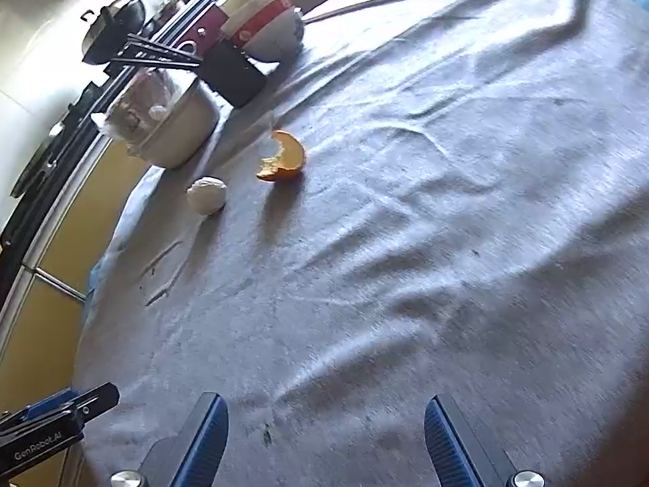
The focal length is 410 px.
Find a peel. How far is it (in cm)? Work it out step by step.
Position in the image: (283, 158)
Edge pixels: (275, 181), (293, 136)
Apparent size = sqrt((293 - 275)^2 + (181 - 136)^2) = 48 px
Real size ≈ 4.5 cm
Depth = focal length * real size / apparent size = 410 * 4.5 / 48 = 38.4 cm
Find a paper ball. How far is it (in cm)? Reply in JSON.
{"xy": [206, 195], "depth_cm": 42.1}
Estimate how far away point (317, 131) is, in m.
0.39
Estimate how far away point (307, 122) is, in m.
0.42
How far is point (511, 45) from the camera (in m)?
0.27
